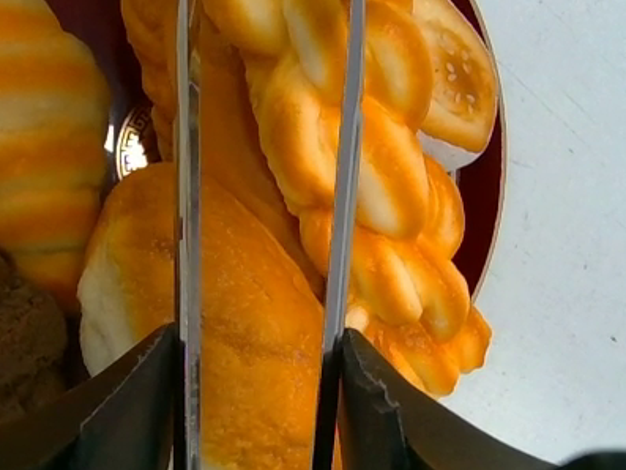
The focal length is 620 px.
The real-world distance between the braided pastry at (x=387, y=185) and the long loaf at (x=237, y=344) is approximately seven centimetres.
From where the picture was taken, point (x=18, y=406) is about twenty centimetres away.
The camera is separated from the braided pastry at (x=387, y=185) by nineteen centimetres.
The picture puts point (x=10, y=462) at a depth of seven centimetres.
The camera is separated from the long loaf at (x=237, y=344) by twenty centimetres.
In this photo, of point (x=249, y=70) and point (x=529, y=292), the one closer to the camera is point (x=249, y=70).
